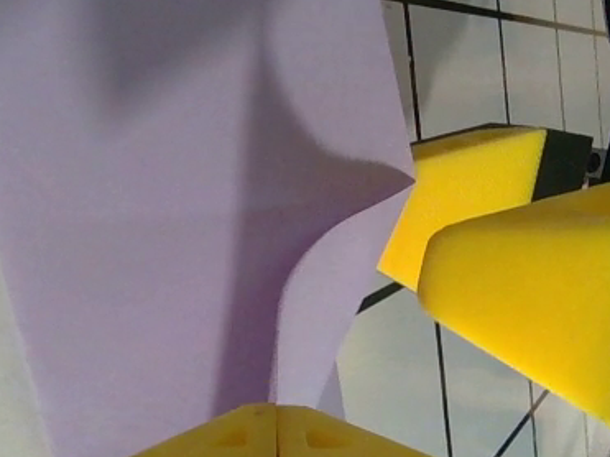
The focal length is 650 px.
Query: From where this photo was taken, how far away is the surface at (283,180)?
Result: ~15.0 centimetres.
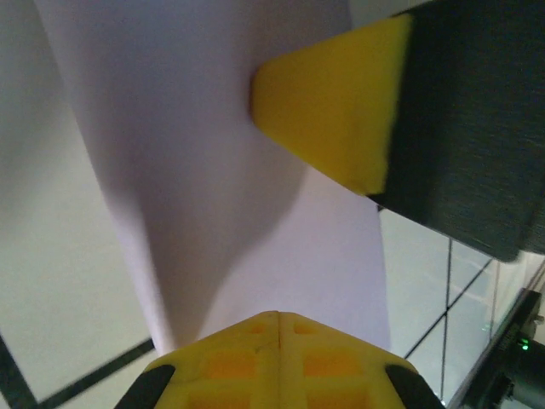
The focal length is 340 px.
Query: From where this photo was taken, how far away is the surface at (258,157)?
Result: ~9.4 centimetres.
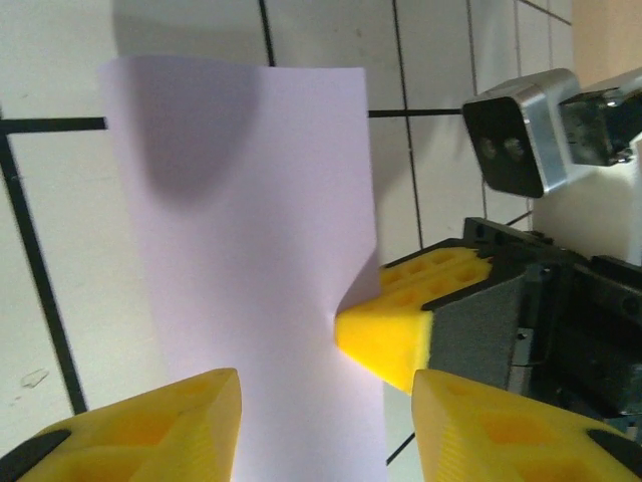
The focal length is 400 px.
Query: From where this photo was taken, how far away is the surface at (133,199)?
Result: ~13.0 centimetres.
